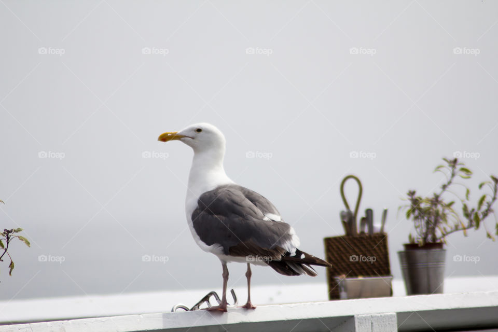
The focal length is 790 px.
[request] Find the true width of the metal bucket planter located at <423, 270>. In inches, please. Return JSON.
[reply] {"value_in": 5}
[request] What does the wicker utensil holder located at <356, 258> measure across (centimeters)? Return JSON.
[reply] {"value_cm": 17}
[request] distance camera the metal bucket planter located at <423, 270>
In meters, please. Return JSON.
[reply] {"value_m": 2.08}
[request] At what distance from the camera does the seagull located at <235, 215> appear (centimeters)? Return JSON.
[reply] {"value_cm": 179}
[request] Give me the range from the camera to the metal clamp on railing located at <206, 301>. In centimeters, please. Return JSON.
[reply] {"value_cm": 186}
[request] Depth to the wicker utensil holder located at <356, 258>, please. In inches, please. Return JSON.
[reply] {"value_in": 81}
